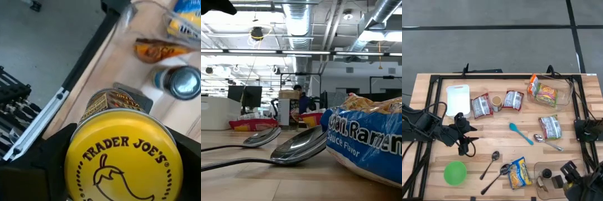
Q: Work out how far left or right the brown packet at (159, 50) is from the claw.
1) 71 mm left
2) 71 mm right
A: 2
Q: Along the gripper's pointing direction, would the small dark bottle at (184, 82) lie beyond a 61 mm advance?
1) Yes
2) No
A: 1
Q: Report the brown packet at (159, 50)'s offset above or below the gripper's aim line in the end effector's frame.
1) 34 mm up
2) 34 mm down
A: 1
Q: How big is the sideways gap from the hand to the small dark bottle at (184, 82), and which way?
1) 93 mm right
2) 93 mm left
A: 1
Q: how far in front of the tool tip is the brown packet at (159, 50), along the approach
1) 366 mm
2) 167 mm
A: 2
